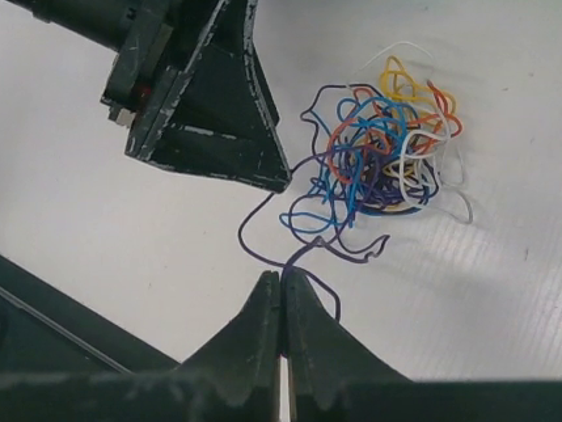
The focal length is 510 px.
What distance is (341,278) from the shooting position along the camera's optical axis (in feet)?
1.14

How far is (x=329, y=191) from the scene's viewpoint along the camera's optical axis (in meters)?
0.35

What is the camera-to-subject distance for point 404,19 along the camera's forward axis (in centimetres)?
34.7

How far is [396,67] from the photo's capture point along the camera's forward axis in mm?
346

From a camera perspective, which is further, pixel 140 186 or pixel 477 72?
pixel 140 186

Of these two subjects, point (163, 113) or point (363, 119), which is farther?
point (363, 119)

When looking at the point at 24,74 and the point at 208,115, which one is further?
the point at 24,74

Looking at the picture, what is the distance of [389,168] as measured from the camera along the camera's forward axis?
1.047 feet

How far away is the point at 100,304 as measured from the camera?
43.4cm

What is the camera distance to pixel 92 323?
435 millimetres

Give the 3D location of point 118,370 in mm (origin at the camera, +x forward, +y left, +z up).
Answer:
(418, 133, -131)

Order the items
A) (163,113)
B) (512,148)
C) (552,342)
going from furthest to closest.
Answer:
(512,148), (552,342), (163,113)

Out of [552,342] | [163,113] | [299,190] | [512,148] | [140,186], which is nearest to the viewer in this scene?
[163,113]

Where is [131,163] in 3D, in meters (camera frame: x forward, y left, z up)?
(0.435, 0.126, 0.040)

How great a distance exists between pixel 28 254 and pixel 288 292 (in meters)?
0.43

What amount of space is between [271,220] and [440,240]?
12.0 centimetres

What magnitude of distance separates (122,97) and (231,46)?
0.05 metres

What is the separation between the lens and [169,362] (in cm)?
39.9

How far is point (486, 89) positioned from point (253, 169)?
165 mm

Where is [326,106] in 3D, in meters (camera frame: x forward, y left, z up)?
(0.364, -0.033, 0.074)

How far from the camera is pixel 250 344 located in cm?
9.0

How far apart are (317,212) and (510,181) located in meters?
0.13

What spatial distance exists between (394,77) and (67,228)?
310 millimetres
